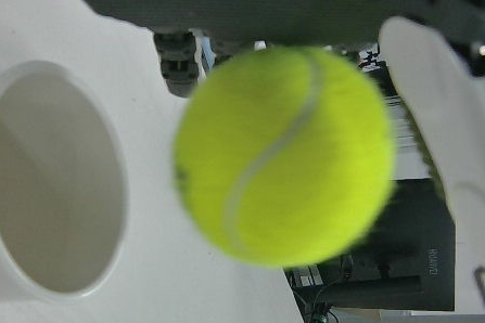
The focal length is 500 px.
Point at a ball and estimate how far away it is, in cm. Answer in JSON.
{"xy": [286, 155], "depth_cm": 10.7}
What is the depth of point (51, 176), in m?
0.25
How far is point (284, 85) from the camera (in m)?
0.10
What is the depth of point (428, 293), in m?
1.21
